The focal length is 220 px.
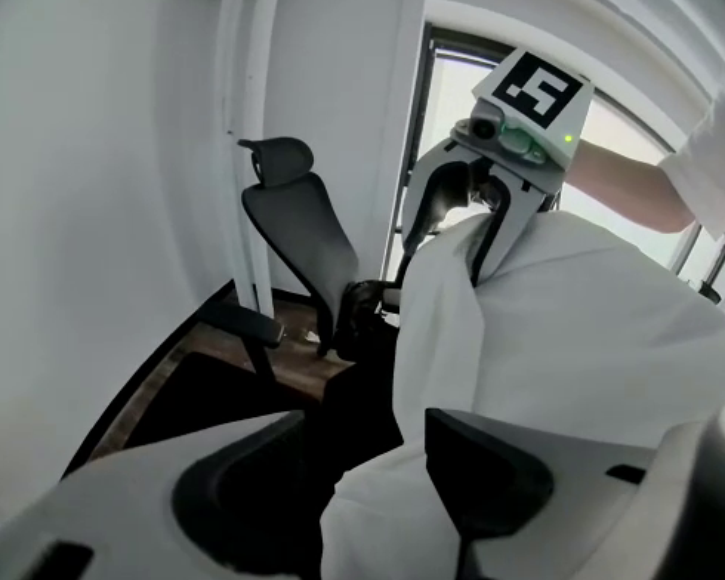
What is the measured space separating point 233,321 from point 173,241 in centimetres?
99.7

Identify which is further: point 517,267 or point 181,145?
point 181,145

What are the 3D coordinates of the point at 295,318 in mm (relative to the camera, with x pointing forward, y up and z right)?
(1527, -201, -475)

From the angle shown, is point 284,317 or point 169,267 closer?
point 169,267

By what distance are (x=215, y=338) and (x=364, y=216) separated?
1241 mm

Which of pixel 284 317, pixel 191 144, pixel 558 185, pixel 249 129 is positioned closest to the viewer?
pixel 558 185

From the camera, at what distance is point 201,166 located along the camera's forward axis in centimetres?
110.7

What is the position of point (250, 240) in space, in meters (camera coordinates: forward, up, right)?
(1.194, 0.289, -0.638)

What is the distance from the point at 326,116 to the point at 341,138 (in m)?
0.130

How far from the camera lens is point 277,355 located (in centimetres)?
129.4

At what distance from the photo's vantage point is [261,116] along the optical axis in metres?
0.829

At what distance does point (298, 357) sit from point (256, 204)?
99.7 cm

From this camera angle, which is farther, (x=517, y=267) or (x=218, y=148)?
(x=218, y=148)

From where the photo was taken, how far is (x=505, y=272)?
15.3 cm

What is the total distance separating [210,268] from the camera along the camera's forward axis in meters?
1.415

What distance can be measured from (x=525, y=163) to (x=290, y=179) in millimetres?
769

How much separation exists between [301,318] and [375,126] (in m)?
1.247

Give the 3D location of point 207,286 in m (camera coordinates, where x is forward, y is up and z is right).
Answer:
(1.416, 0.037, -1.103)

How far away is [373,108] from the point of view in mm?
874

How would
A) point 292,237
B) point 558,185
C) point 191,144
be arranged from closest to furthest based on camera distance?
1. point 558,185
2. point 292,237
3. point 191,144

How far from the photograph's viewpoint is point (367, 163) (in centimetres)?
101.9

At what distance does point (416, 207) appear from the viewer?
186 mm

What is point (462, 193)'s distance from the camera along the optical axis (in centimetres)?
19.8
